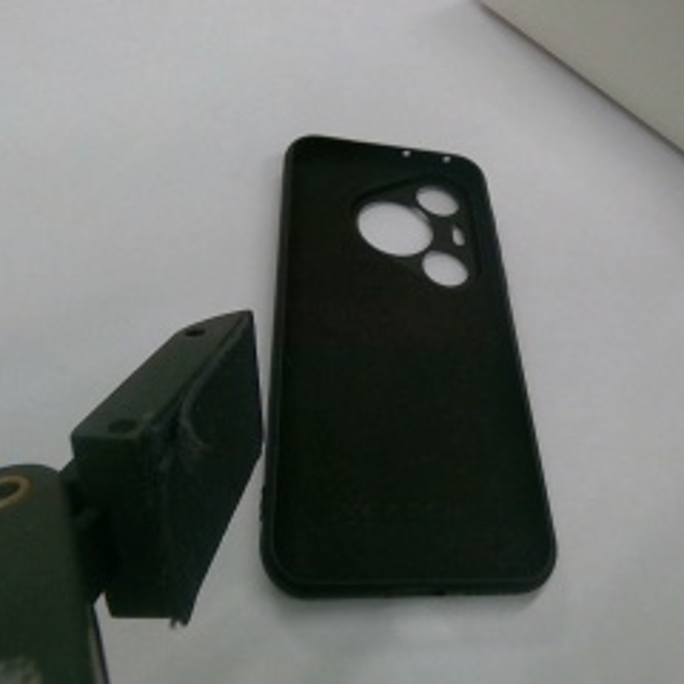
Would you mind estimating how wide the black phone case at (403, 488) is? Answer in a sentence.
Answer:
A gripper closing on the black phone case at (403, 488) needs an opening of about 8.0 cm.
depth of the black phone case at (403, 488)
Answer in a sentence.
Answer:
The black phone case at (403, 488) lies at roughly 17.3 cm from the camera.
